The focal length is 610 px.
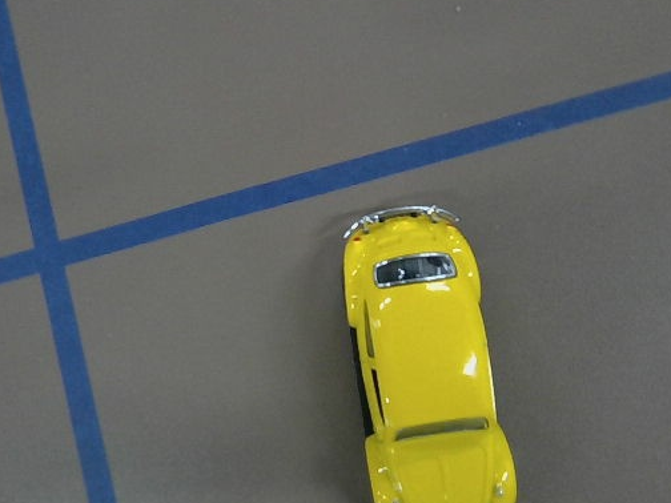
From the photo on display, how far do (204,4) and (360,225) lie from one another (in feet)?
0.363

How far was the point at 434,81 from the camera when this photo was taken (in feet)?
0.776

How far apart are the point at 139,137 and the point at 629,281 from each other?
0.194m

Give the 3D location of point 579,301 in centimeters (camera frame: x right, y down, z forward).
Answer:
(8.9, 1.8, 22.8)

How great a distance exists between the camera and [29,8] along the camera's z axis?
24.6cm

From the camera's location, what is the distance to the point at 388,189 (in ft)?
0.767

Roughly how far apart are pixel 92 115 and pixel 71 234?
4.9 centimetres

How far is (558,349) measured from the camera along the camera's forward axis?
0.227 metres

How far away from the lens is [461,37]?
238mm

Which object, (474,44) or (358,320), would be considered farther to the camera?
(474,44)

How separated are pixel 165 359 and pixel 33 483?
0.222ft

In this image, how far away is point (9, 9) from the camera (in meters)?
0.246

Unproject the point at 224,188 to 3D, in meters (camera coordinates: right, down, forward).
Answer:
(-0.043, -0.025, 0.236)

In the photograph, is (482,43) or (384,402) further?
(482,43)

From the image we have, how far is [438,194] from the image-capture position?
0.765ft

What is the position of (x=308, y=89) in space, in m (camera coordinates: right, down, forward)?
(-0.011, -0.063, 0.238)

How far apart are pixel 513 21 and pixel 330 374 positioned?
0.152 meters

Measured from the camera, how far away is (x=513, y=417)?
0.226m

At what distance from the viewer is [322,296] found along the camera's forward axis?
232mm

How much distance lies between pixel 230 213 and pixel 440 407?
0.105 meters

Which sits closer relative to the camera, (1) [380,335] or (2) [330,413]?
(1) [380,335]
